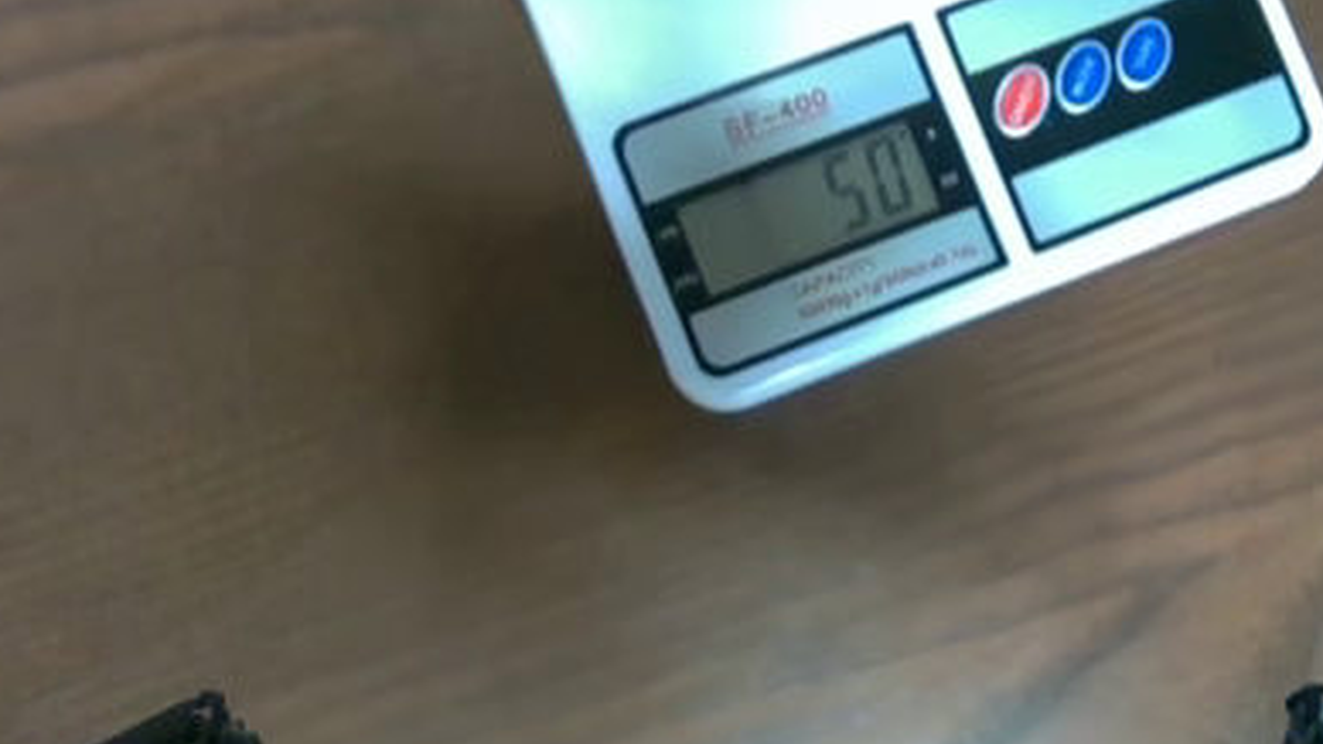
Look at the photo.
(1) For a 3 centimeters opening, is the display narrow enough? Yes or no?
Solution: yes
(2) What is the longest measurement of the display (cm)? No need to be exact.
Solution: 5
